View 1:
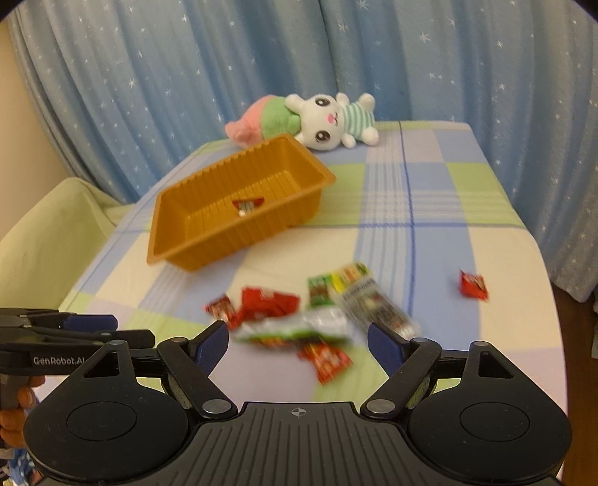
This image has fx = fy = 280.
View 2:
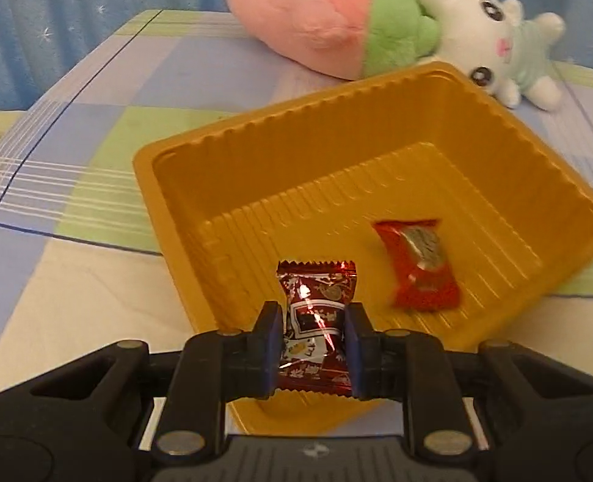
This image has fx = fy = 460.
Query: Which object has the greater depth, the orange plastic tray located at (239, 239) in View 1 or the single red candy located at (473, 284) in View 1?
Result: The orange plastic tray.
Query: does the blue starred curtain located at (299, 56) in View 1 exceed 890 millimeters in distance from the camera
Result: No.
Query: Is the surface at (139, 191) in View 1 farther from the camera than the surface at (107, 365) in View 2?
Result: Yes.
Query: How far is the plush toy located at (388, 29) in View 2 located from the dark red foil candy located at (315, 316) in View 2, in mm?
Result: Roughly 336 millimeters.
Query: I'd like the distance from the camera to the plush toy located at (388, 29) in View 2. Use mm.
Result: Roughly 391 millimeters.
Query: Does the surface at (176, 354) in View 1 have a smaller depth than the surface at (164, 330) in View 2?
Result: Yes.
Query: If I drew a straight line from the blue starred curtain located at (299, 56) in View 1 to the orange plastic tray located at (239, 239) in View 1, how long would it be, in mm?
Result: Roughly 518 millimeters.
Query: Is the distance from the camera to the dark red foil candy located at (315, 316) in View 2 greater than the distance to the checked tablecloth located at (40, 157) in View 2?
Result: No.
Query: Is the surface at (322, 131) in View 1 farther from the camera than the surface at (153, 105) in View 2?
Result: Yes.
